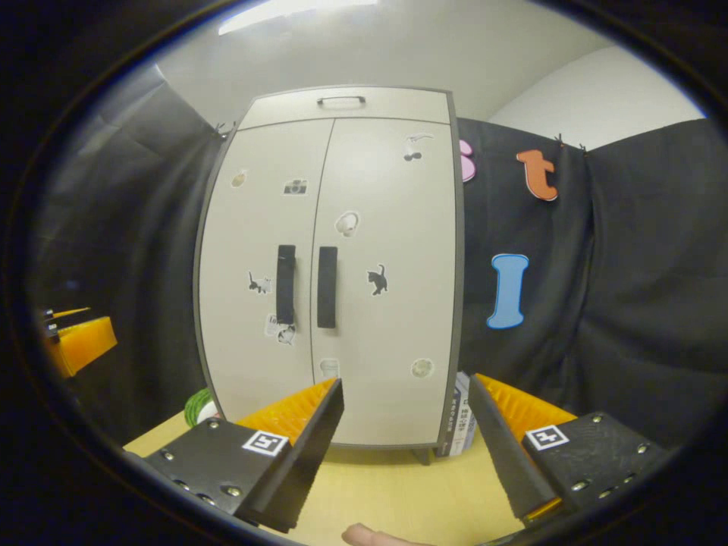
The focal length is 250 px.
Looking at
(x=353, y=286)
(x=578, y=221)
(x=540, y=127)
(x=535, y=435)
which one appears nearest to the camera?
(x=535, y=435)

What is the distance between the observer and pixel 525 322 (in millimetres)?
757

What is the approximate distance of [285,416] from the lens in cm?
9.6

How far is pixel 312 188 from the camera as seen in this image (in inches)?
16.90

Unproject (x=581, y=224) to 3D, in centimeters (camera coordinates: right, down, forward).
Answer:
(87.0, -24.2, 67.6)

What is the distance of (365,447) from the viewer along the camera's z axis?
417 mm

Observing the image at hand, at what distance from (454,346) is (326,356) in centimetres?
23.6

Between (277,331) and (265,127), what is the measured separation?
20.19 inches

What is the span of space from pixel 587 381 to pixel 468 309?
0.709m

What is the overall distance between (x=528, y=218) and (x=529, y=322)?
0.462m

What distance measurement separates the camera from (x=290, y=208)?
42.9 centimetres

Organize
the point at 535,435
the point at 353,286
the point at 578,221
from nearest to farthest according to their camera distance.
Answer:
the point at 535,435 < the point at 353,286 < the point at 578,221

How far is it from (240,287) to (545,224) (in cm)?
102.3

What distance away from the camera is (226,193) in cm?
43.6

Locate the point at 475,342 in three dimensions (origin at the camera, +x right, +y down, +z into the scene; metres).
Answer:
(0.403, 0.293, 0.794)

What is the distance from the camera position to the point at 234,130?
0.439 meters

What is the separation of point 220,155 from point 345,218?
1.243 feet

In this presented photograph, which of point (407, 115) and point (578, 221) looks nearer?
point (407, 115)

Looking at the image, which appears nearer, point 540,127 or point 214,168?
point 214,168

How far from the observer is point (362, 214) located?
42.1 centimetres

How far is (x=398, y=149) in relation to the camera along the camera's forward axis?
1.392 feet

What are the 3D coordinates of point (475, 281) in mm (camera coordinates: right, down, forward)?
(383, 33, 776)

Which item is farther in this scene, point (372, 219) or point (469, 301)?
point (469, 301)
